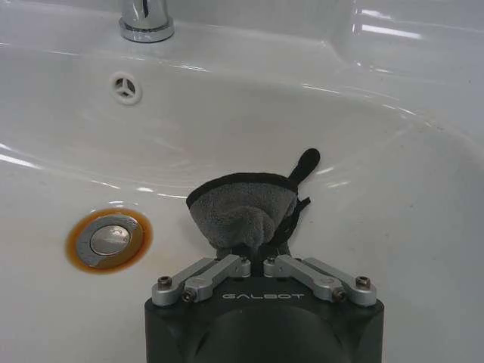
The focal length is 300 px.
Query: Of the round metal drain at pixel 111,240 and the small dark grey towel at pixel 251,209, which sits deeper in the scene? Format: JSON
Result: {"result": "round metal drain"}
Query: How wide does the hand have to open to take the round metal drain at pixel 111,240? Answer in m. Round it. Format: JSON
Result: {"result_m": 0.06}
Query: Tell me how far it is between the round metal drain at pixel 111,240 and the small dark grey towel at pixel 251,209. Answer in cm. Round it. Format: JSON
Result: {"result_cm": 15}
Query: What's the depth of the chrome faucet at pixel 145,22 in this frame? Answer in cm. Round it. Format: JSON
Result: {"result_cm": 27}
